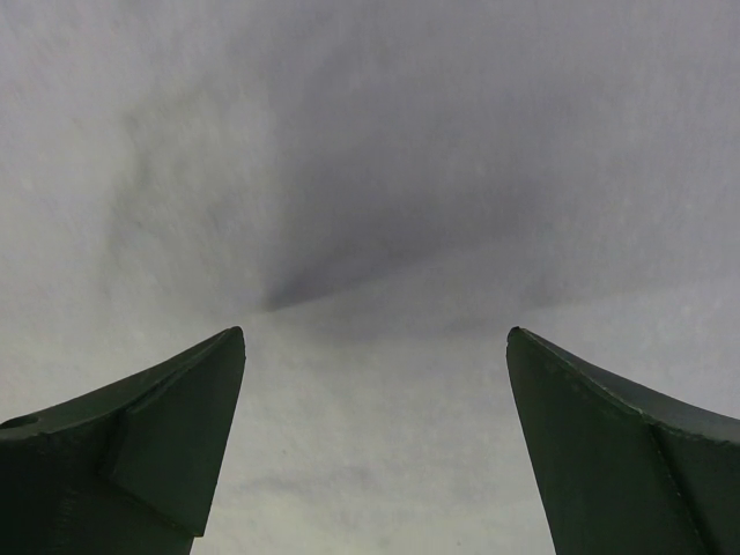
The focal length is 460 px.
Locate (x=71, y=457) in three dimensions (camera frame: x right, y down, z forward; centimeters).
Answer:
(-4.5, 2.5, 6.5)

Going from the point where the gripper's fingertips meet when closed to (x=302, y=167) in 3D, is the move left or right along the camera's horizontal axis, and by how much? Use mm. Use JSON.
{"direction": "left", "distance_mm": 22}

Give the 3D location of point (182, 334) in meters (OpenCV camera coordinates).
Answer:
(-0.074, 0.019, 0.170)

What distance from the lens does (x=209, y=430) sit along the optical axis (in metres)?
0.118

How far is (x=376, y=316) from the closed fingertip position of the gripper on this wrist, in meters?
0.017

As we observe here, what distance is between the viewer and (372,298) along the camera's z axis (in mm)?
162

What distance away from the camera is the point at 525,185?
14.0cm

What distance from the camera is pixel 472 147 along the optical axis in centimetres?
13.4

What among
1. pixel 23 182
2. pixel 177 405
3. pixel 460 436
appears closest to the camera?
pixel 177 405

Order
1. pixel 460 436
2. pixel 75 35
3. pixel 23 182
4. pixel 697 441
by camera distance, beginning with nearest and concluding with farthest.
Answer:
pixel 697 441, pixel 75 35, pixel 23 182, pixel 460 436

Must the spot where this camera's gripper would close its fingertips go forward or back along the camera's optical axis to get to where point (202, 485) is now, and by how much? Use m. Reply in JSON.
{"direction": "back", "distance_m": 0.036}

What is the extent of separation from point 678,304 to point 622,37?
0.311 feet

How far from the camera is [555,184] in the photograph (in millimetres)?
140

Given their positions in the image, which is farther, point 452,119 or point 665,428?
point 452,119

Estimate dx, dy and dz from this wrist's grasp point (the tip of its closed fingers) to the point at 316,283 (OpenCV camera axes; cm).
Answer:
(-2.1, -1.8, 0.9)

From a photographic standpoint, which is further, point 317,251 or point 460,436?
point 460,436

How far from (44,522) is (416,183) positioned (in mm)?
116

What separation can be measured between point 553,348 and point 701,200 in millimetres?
74

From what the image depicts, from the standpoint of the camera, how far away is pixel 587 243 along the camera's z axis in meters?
0.150

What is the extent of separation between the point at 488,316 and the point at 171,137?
119 millimetres

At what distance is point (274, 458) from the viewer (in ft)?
0.677

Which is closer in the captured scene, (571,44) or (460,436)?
(571,44)

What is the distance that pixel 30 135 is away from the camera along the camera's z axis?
13.3 cm

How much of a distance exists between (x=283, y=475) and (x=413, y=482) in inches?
2.41

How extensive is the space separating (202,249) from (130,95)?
0.163 ft

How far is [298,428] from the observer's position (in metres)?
0.196

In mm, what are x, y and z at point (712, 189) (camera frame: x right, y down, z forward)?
(104, -30, 140)
